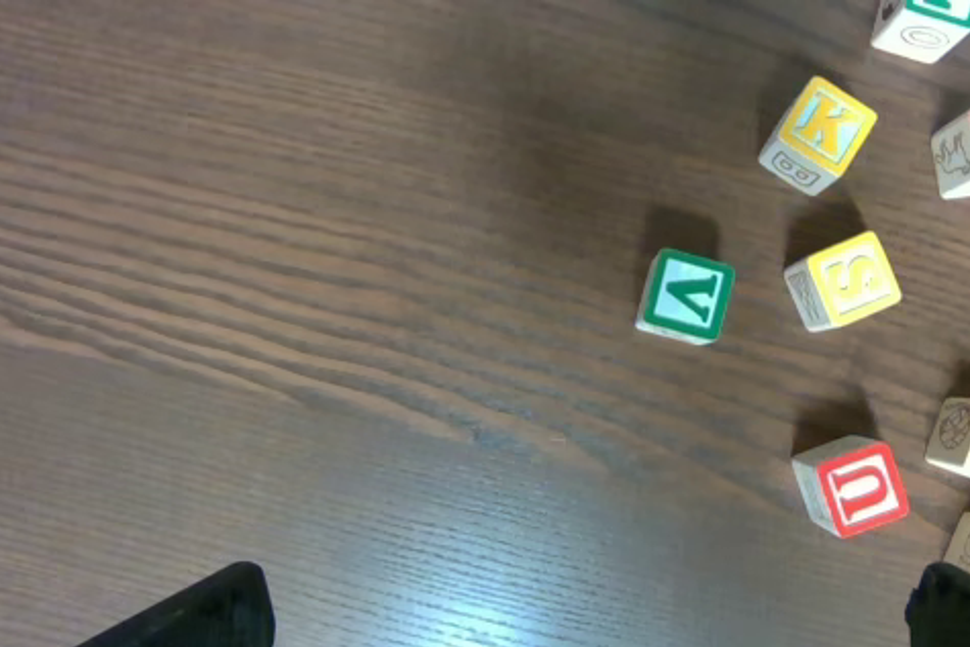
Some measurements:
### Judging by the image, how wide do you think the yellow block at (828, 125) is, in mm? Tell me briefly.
The yellow block at (828, 125) is approximately 31 mm in width.

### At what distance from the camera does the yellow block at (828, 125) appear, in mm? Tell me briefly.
The yellow block at (828, 125) has a depth from the camera of 260 mm.

